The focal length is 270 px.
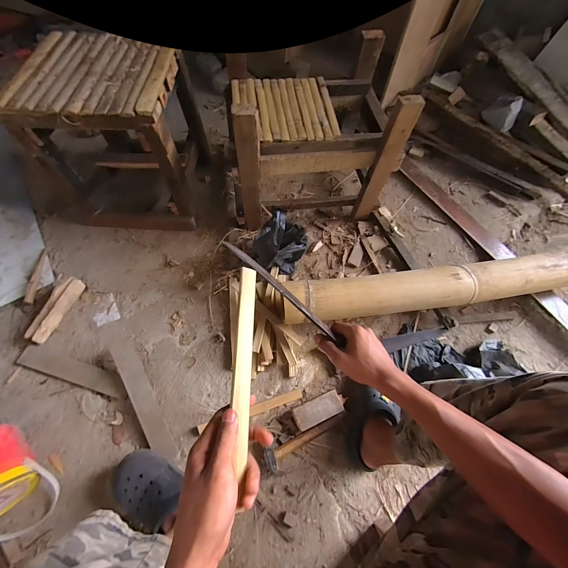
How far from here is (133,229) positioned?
3.099 feet

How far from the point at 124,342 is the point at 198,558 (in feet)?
2.163

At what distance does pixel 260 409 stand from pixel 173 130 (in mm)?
1113

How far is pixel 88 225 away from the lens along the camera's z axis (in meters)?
0.939

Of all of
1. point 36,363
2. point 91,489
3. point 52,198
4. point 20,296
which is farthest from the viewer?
point 52,198

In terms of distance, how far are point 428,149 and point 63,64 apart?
4.110 feet

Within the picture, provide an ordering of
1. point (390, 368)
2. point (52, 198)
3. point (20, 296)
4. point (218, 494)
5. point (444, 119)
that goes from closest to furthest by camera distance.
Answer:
1. point (218, 494)
2. point (390, 368)
3. point (20, 296)
4. point (52, 198)
5. point (444, 119)

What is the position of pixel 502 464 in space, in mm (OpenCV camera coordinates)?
(239, 197, 290)

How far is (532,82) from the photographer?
43.39 inches

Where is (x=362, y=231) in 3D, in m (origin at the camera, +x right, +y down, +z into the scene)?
(0.281, -0.188, 0.943)

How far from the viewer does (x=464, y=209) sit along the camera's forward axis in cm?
99.6

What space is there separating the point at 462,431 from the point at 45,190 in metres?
1.363

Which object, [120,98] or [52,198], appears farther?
[52,198]

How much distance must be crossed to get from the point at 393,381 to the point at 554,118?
1429mm

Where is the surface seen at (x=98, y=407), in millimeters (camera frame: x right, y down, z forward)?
(-480, 322, 689)

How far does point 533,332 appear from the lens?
0.841 m

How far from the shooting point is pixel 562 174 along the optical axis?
3.222ft

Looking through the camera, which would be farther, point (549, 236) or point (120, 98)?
point (549, 236)

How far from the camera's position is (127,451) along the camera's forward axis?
64.0 cm

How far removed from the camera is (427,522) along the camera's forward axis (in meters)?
0.344

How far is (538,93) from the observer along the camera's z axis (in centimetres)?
109.9

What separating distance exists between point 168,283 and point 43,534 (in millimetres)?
626
